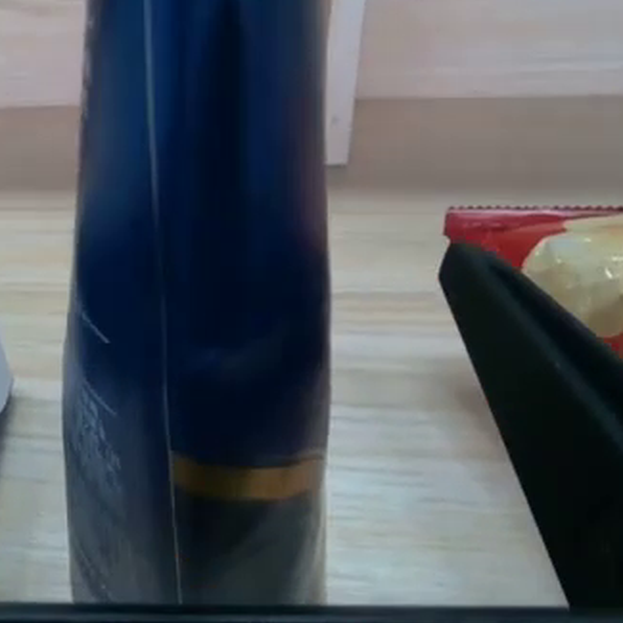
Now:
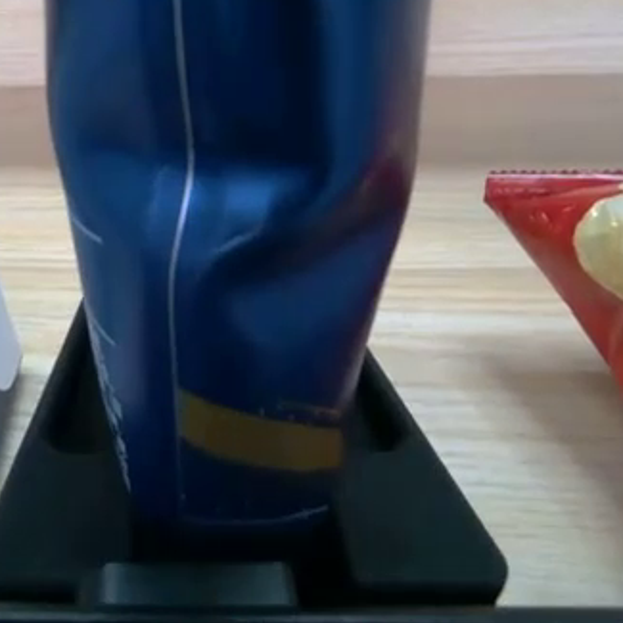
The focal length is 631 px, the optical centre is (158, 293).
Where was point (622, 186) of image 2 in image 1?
[565, 224]
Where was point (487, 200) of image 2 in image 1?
[447, 233]
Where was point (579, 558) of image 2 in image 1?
[524, 569]
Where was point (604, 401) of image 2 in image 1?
hidden
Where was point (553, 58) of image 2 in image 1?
[525, 82]
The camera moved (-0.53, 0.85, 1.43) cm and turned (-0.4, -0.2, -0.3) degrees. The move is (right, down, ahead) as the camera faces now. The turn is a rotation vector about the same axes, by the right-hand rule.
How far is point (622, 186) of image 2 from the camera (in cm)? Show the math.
Same point in image 1: (565, 224)
Lens distortion: small
Corrected for the turn = (565, 224) rotated by (0.4, 0.2, 0.3) degrees = (569, 222)
Disparity in x = 569 - 622 = -53 px
Pixels from centre = 569 - 158 = 411 px
Depth = (focal length · move right - pixels from centre · move ahead) / disparity = (631 · (-0.53) - 411 · 1.43) / (-53) = (-334.43 - 587.73) / (-53) = -922.16 / (-53) = 17.4 cm
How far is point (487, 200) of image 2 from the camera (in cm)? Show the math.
Same point in image 1: (447, 233)
Lens distortion: small
Corrected for the turn = (447, 233) rotated by (0.4, 0.2, 0.3) degrees = (450, 230)
Disparity in x = 450 - 487 = -37 px
Pixels from centre = 450 - 158 = 292 px
Depth = (focal length · move right - pixels from centre · move ahead) / disparity = (631 · (-0.53) - 292 · 1.43) / (-37) = (-334.43 - 417.56) / (-37) = -751.99 / (-37) = 20.3 cm
